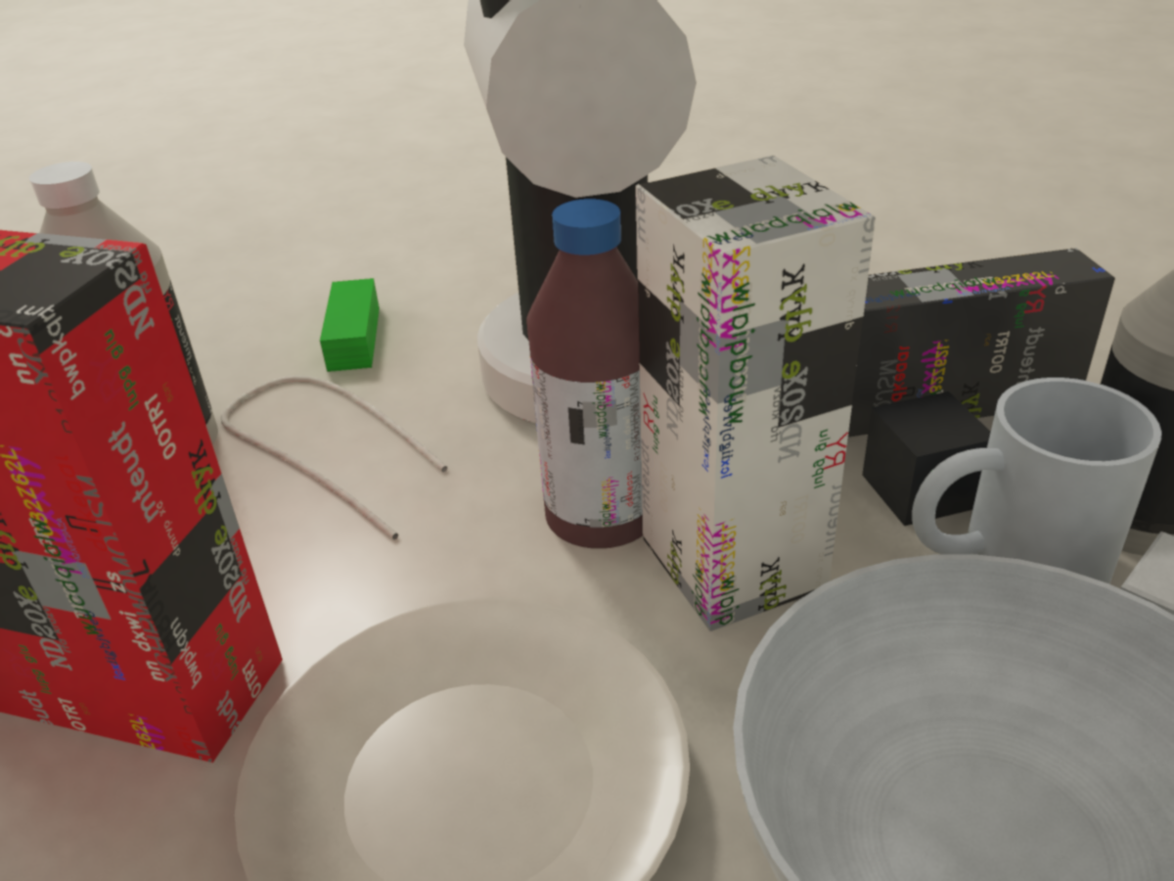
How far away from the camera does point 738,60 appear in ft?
3.919

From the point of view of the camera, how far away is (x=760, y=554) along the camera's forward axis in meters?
0.465

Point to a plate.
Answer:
(468, 754)

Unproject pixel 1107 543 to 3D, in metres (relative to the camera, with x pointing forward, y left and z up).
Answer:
(0.458, -0.233, -0.046)

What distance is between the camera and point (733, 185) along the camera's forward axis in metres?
0.414

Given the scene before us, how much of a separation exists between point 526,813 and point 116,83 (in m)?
1.150

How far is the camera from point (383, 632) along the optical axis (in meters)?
0.466

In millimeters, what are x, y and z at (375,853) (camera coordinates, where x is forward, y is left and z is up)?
(393, 81, -158)

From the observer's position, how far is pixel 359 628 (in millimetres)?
494

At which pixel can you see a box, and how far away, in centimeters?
(977, 329), 56.8 centimeters

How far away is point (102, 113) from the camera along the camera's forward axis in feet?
3.770

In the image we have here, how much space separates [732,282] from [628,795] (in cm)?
20.1

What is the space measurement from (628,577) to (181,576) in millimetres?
213

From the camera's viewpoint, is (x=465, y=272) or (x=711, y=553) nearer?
(x=711, y=553)

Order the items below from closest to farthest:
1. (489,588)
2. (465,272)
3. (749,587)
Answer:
(749,587) < (489,588) < (465,272)

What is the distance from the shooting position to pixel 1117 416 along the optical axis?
18.64 inches

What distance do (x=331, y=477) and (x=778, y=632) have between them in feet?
0.978

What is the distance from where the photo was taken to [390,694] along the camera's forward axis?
1.480ft

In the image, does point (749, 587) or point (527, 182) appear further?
point (527, 182)
